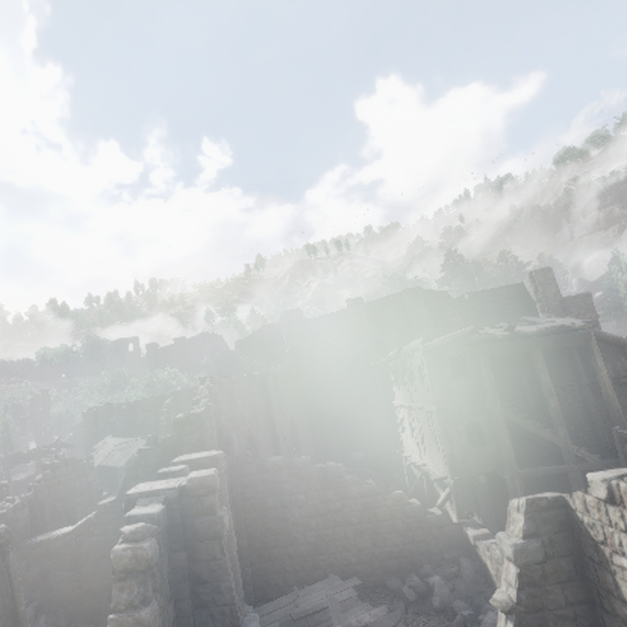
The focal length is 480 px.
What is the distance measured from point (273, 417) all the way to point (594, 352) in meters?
15.7

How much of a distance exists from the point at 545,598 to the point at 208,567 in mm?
7270

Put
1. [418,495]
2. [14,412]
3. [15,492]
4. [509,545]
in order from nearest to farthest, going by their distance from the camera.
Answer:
[509,545] < [418,495] < [15,492] < [14,412]

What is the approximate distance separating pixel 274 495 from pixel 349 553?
3.57m

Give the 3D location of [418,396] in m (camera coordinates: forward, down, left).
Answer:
(24.40, 4.00, -4.89)

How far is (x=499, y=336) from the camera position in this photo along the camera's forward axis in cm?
2120

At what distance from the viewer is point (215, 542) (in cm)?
1118

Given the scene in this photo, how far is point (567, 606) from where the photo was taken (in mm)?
11260

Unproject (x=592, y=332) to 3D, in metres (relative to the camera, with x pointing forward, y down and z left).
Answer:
(22.20, 0.80, -11.57)

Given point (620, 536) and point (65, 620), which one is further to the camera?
point (65, 620)

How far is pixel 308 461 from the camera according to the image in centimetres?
2039

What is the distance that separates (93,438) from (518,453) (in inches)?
1334

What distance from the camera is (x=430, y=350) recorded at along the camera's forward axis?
21933 millimetres

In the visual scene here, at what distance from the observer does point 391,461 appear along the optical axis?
36.1 metres

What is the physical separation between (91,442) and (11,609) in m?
32.2

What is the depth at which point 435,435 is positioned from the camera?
2229 cm

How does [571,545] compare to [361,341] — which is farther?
[361,341]

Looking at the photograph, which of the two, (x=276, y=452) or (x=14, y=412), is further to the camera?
(x=14, y=412)

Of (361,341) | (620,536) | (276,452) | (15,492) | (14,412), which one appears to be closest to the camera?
(620,536)

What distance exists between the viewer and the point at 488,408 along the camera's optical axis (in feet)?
70.0

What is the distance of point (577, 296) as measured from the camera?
4837 cm

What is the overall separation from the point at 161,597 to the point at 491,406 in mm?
15733

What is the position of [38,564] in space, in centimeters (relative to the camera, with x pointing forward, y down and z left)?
(1963, 1066, 1167)
